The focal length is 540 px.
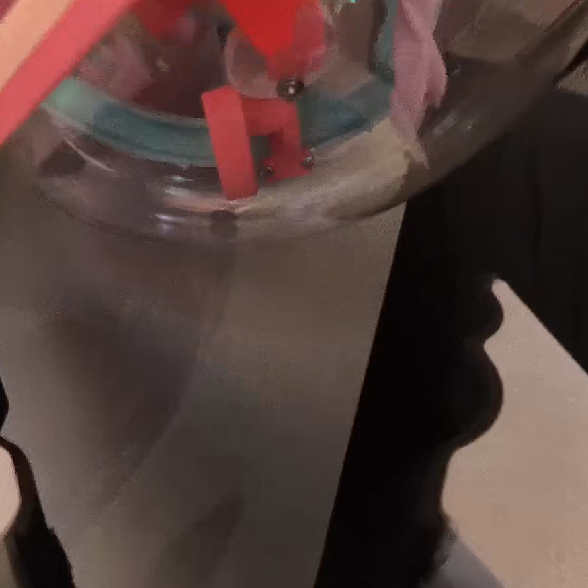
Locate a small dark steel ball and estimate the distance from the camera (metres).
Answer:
(289, 88), 0.078 metres

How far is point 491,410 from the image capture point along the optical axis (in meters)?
0.090

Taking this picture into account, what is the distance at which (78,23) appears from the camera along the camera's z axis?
0.056 metres

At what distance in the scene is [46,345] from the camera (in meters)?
0.168

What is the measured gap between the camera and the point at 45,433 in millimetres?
161

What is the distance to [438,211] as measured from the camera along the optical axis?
275 mm

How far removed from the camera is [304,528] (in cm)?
18.2

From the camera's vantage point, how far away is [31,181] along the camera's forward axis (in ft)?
0.560

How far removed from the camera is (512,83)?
0.092 meters
